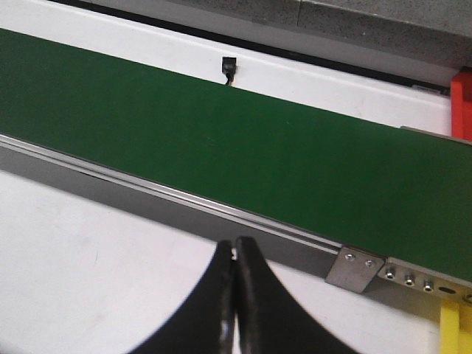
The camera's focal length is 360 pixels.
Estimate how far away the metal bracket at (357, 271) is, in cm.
30.6
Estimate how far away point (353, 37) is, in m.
0.484
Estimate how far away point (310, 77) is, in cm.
52.6
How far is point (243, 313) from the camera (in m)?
0.091
